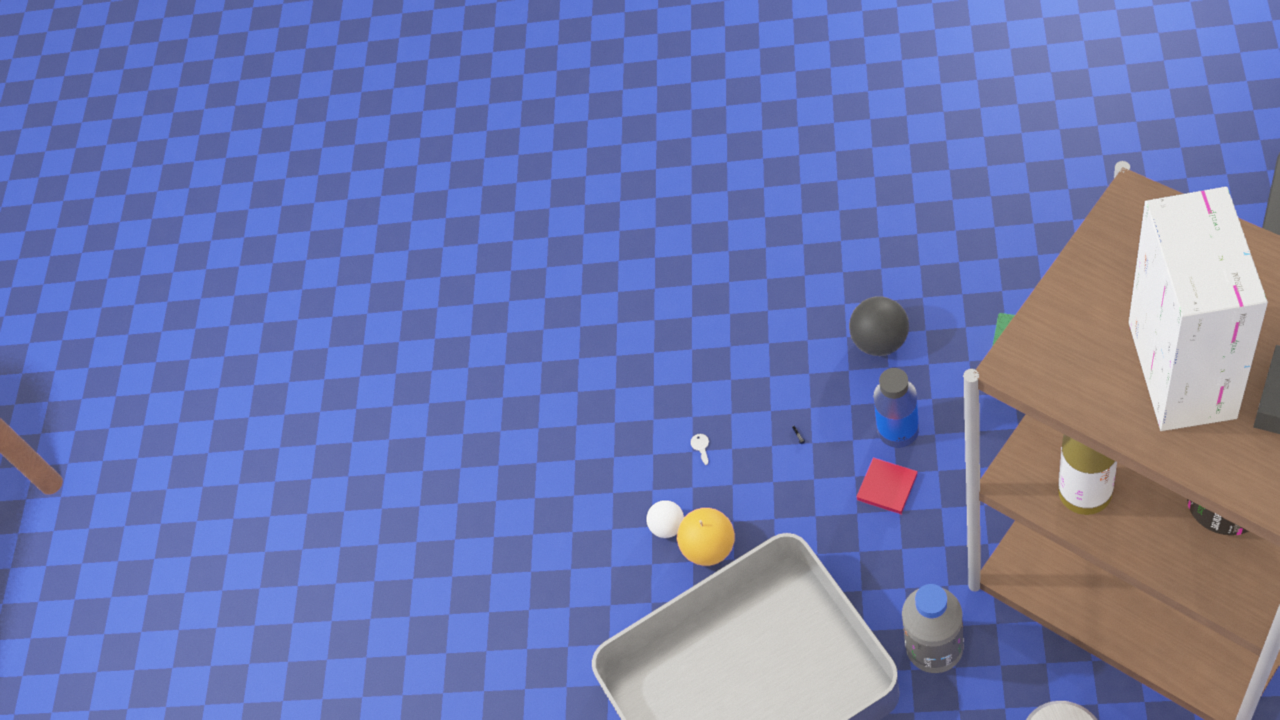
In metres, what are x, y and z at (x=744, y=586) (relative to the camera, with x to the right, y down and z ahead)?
(0.110, 0.239, 1.762)

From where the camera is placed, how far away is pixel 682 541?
1755mm

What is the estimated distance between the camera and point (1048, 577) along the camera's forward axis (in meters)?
1.69

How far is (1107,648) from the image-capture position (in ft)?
5.40

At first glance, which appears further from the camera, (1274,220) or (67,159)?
(67,159)

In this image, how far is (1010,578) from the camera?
66.92 inches

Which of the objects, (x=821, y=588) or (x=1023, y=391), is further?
(x=821, y=588)

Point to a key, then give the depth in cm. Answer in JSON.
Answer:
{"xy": [700, 446], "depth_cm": 185.7}

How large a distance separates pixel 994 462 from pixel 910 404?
0.723 ft

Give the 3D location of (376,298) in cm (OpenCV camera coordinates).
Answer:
(-32.4, -7.6, 204.7)

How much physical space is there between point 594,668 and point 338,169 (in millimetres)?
814

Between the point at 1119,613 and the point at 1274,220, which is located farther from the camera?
the point at 1274,220

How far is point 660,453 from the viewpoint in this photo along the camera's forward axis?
1865mm

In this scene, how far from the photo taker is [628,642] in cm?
172.1

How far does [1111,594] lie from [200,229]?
1.22m

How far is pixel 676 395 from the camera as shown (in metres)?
1.90

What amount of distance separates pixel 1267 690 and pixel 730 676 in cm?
52.4

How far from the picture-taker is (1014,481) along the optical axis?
1528 mm
